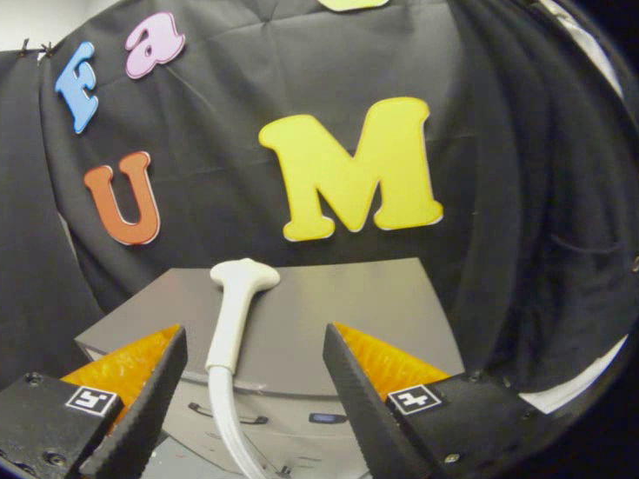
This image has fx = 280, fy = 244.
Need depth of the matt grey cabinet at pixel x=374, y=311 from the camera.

36.3 cm.

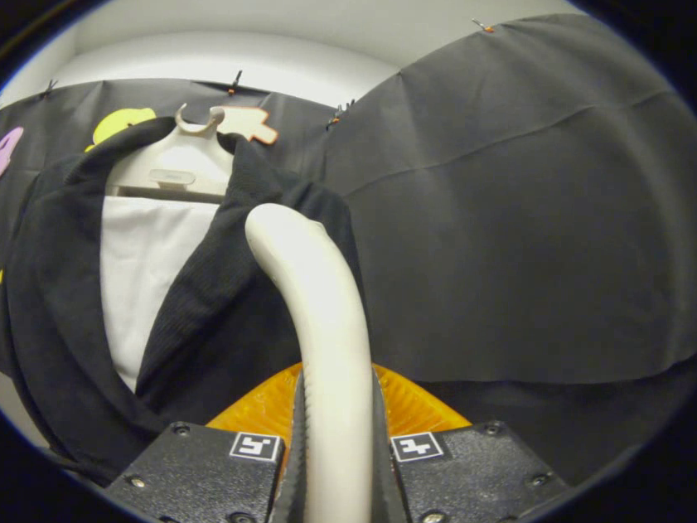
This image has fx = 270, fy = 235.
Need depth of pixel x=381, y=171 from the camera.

50.0 cm.

